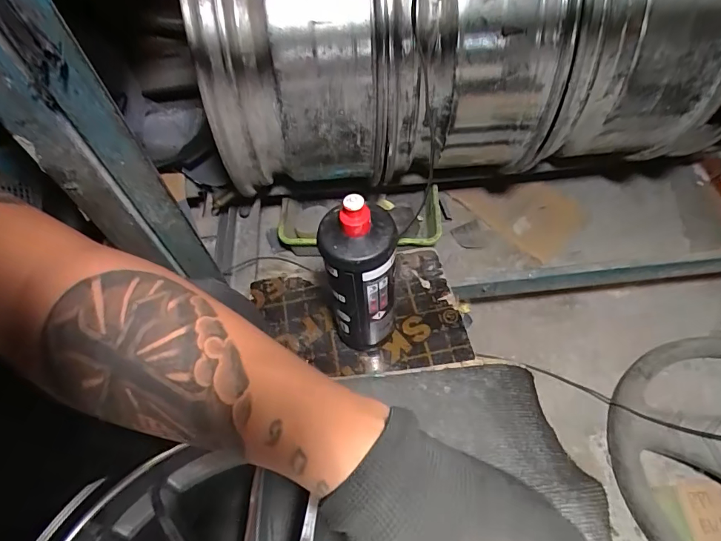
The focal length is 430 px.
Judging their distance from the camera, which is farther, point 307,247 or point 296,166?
point 307,247

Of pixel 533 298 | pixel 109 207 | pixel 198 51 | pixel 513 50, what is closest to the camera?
pixel 109 207

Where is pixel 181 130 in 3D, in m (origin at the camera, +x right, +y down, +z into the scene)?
(-0.461, -0.359, 1.101)

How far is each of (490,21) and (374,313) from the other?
0.378 meters

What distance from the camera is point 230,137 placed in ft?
1.874

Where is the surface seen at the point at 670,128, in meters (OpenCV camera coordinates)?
(0.470, -0.216, 0.650)

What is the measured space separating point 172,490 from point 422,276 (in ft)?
1.447

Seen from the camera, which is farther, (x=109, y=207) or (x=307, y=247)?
(x=307, y=247)

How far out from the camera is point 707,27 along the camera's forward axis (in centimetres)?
53.2

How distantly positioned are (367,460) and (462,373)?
0.420 meters

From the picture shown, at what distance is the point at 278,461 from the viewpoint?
193 mm

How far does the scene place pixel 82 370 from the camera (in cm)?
22.2

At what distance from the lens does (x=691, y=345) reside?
0.744m

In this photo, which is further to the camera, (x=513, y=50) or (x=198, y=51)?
(x=513, y=50)

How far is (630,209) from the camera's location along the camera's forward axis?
95.4cm

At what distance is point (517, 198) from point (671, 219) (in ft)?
1.096

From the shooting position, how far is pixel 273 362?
213 mm

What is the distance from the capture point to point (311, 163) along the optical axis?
65.5 centimetres

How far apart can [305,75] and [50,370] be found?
446 millimetres

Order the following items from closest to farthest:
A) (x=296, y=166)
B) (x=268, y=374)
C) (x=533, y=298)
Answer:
(x=268, y=374)
(x=296, y=166)
(x=533, y=298)

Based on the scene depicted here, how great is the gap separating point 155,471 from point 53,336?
21.0 centimetres

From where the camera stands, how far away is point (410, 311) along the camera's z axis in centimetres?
64.3

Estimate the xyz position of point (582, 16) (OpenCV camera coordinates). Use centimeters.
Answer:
(26.0, -29.7, 50.1)
